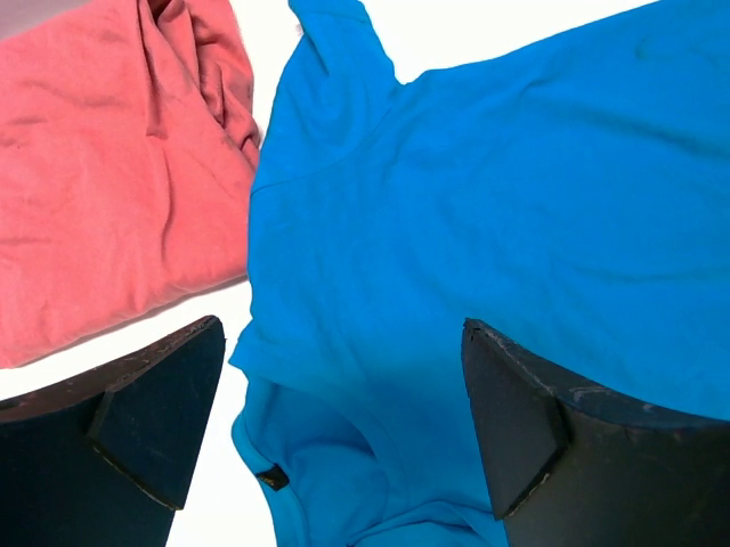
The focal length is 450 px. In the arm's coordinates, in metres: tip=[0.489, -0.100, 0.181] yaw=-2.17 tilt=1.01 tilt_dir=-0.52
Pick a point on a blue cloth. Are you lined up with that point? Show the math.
Blue cloth: at (536, 190)
Where the gripper would land if lowered vertically: (378, 330)
Error right in the picture ≈ 0.108 m
Error up in the picture ≈ 0.094 m
Picture right, in the arm's axes = (cos(yaw), sin(yaw)) = (cos(-2.17), sin(-2.17)) = (-0.564, -0.826)
Picture up, in the arm's axes = (-sin(yaw), cos(yaw)) = (0.826, -0.564)
Move = error right × picture right + error up × picture up = 0.108 × (-0.564, -0.826) + 0.094 × (0.826, -0.564) = (0.017, -0.142) m
New position = tip + move = (0.489, -0.100) + (0.017, -0.142) = (0.506, -0.242) m
Distance to move = √(0.017² + (-0.142)²) = 0.143 m
Lined up (within 0.02 m)? 0.143 ≥ 0.02, so no
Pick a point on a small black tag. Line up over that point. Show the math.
Small black tag: at (275, 478)
Where the gripper would land if lowered vertically: (378, 330)
Error right in the picture ≈ -0.067 m
Error up in the picture ≈ -0.097 m
Picture right, in the arm's axes = (cos(yaw), sin(yaw)) = (cos(-2.17), sin(-2.17)) = (-0.564, -0.826)
Picture up, in the arm's axes = (-sin(yaw), cos(yaw)) = (0.826, -0.564)
Move = error right × picture right + error up × picture up = -0.067 × (-0.564, -0.826) + (-0.097) × (0.826, -0.564) = (-0.042, 0.110) m
New position = tip + move = (0.489, -0.100) + (-0.042, 0.110) = (0.447, 0.010) m
Distance to move = √((-0.042)² + 0.110²) = 0.118 m
Lined up before the move (within 0.02 m)? 0.118 ≥ 0.02, so no
